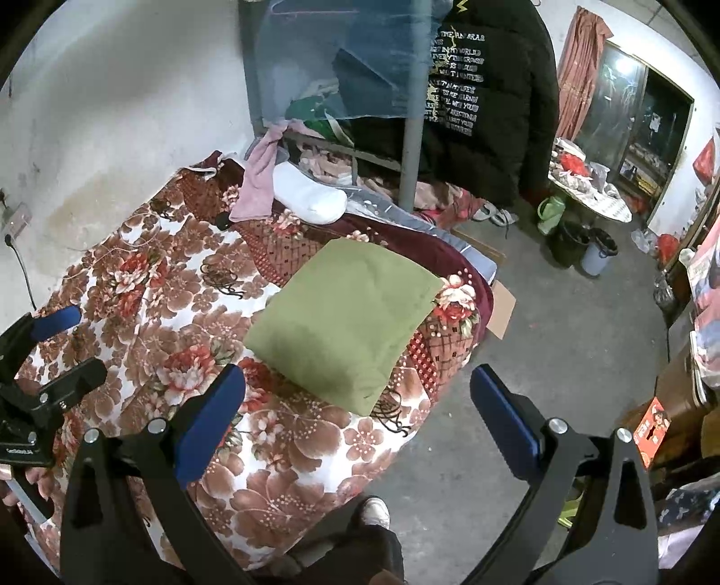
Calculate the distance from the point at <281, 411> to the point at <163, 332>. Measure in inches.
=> Somewhere around 16.8 in.
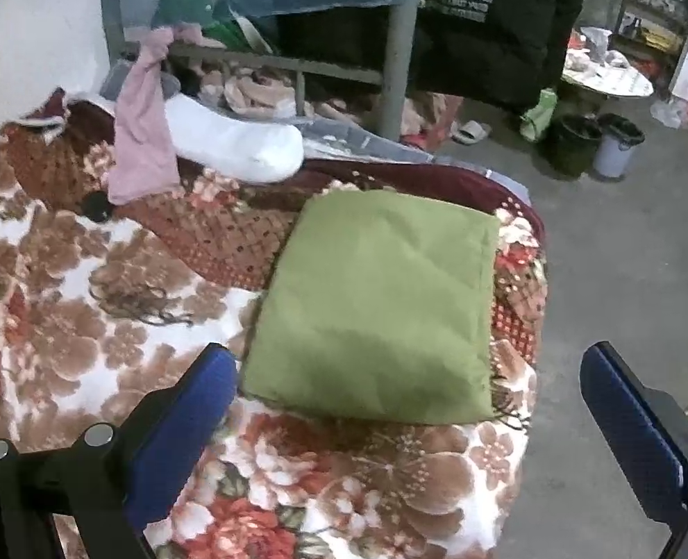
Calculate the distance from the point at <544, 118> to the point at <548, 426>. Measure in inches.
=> Somewhere around 63.7 in.
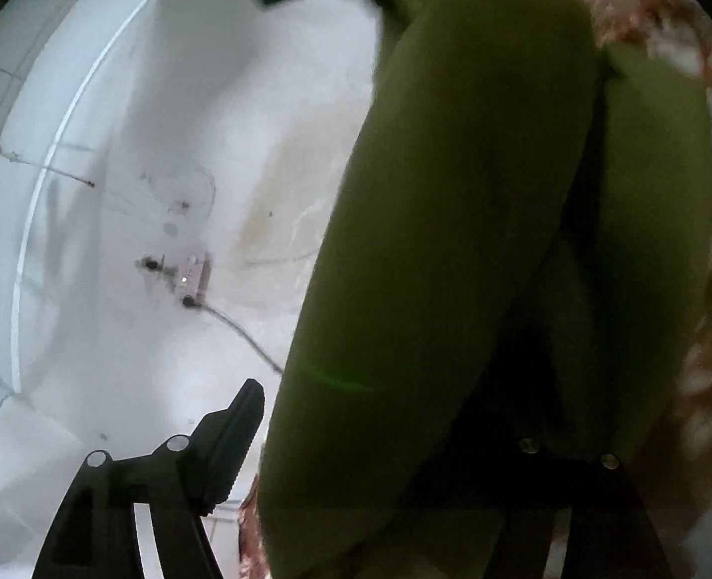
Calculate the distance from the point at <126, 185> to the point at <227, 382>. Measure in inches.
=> Somewhere around 28.1 in.
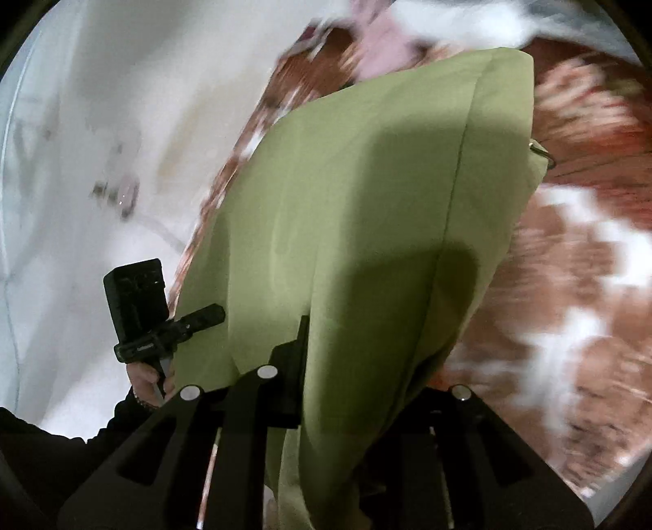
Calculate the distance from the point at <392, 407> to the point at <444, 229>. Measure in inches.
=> Somewhere around 2.1 in.
